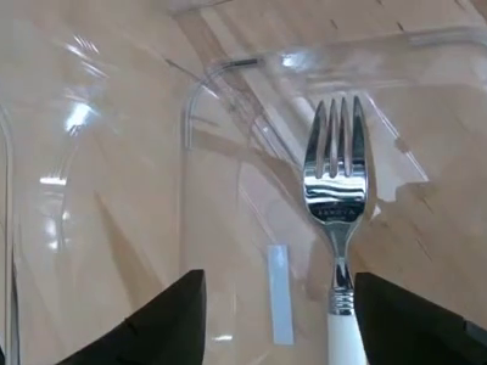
Find the white-handled fork and give the pixel. (341, 260)
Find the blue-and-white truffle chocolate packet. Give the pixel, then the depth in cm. no blue-and-white truffle chocolate packet visible
